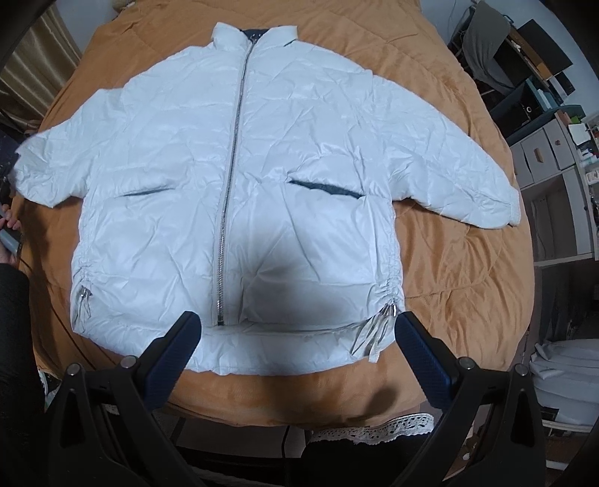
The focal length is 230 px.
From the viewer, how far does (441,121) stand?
0.393m

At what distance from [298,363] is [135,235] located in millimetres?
292

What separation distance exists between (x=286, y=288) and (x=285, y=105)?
31.9 centimetres

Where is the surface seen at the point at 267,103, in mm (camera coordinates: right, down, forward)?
(-51, -264, 368)

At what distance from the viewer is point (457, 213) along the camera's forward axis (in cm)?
36.9

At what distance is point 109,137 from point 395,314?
59.6 cm

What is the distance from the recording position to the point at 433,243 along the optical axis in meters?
0.367

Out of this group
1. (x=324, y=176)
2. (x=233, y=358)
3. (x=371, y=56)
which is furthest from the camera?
(x=371, y=56)

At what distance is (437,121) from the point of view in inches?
15.38

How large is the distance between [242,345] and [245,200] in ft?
0.670

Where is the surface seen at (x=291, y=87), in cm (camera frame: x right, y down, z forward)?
(-0.8, -30.7, 37.3)

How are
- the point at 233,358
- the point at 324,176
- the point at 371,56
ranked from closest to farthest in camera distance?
1. the point at 233,358
2. the point at 324,176
3. the point at 371,56

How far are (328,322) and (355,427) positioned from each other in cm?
20.9

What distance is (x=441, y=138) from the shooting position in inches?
15.14

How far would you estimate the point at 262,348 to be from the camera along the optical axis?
0.274 m

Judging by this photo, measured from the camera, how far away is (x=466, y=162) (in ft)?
1.271

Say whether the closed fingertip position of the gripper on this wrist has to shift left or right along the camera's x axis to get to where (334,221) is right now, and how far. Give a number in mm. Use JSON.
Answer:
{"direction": "right", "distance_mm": 53}

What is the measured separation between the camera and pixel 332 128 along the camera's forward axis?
1.160ft

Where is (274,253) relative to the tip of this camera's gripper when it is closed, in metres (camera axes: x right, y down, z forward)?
(-0.029, -0.028, 0.185)

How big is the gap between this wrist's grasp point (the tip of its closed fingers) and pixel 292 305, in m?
0.174

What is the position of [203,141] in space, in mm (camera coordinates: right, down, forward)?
(-156, -179, 345)

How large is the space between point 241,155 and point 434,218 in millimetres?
361

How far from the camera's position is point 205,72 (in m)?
0.366

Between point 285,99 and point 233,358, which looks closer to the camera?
point 233,358

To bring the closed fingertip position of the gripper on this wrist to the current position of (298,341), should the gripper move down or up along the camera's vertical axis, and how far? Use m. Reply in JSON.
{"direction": "down", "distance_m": 0.083}

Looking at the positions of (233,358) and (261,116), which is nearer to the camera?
(233,358)

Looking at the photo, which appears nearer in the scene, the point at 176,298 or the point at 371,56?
the point at 176,298
